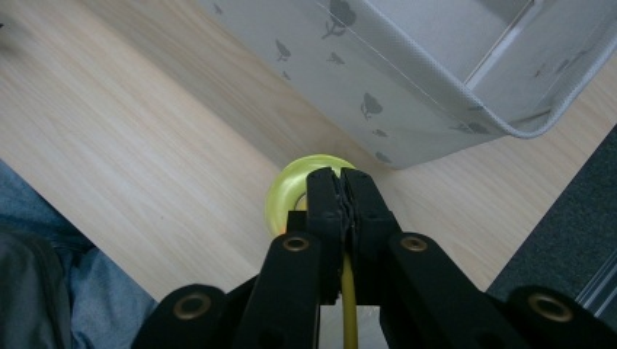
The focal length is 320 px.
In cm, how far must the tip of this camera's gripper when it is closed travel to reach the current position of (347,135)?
24.6

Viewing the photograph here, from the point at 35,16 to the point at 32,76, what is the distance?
7.1 cm

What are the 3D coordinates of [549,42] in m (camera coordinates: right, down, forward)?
(0.184, -0.100, 0.239)

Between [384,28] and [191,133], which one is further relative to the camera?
[191,133]

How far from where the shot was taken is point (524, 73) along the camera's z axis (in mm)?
236

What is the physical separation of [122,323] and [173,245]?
0.106 m

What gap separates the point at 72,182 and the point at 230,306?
0.372 metres

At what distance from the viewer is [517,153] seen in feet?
1.149

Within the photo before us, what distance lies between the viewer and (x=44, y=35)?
0.361 meters

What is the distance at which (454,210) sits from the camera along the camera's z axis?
0.345 m

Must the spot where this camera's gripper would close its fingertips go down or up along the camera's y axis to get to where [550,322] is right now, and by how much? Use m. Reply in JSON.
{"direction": "down", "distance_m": 0.019}

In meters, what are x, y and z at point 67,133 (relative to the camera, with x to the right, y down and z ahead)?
(-0.267, -0.046, 0.349)

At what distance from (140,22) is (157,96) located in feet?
0.300

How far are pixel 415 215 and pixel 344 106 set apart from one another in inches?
5.92

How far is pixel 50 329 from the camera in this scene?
325mm

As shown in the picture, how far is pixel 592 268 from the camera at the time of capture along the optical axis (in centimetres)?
95.1

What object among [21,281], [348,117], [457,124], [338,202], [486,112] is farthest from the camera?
[21,281]

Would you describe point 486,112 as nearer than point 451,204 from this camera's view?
Yes

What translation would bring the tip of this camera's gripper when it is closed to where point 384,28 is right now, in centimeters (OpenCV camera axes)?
(3.0, -8.0, 4.6)

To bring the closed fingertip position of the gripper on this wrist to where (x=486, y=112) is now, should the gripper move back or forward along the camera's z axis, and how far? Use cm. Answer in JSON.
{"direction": "forward", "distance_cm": 4.0}

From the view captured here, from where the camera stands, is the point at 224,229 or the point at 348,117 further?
the point at 224,229

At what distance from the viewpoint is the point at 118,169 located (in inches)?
13.60

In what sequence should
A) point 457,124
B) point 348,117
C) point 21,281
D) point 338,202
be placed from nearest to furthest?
point 338,202 → point 457,124 → point 348,117 → point 21,281

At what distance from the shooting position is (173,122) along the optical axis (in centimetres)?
35.1

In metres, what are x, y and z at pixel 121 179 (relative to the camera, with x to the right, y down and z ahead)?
(-0.204, 0.006, 0.345)

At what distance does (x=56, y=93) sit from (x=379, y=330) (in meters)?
0.442

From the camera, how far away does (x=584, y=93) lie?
35.7 centimetres
